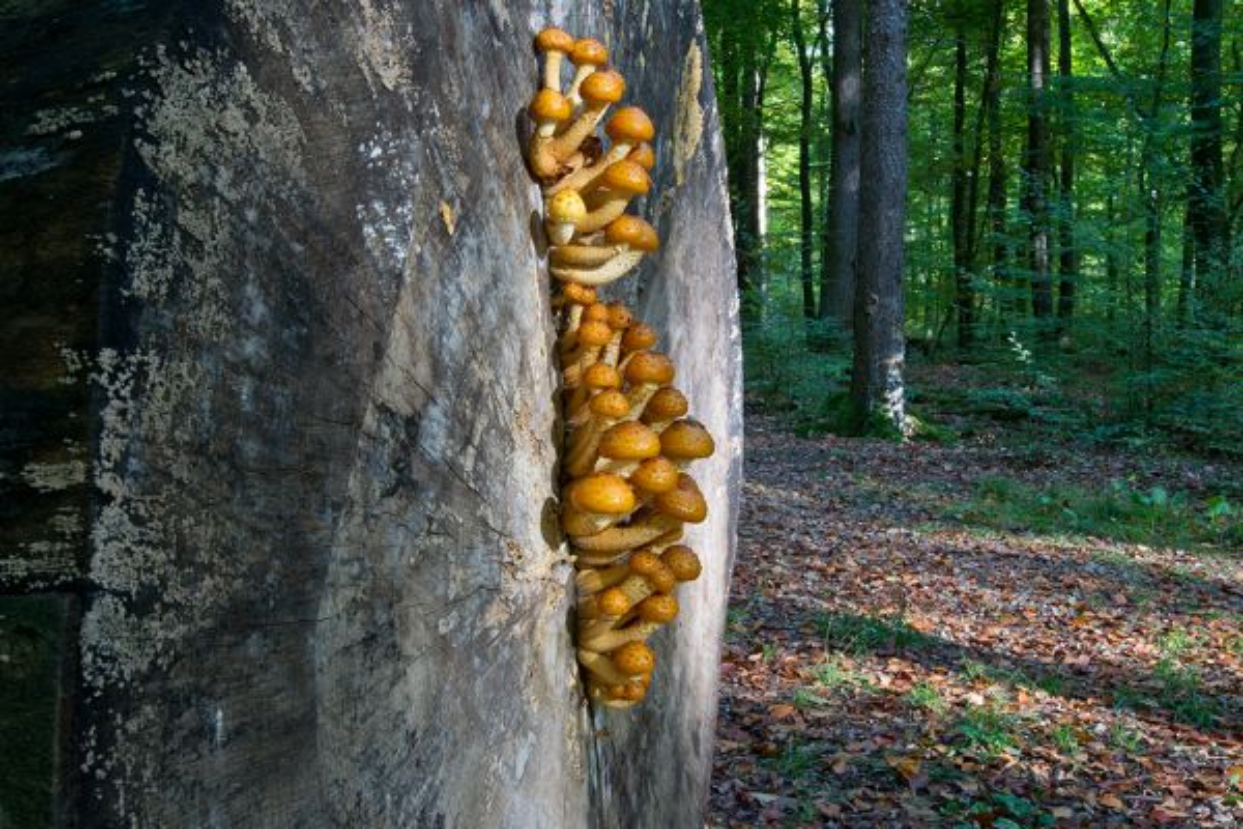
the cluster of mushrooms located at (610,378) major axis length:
48.8 cm
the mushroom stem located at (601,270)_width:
1.4 cm
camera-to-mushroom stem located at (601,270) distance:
116.4 cm
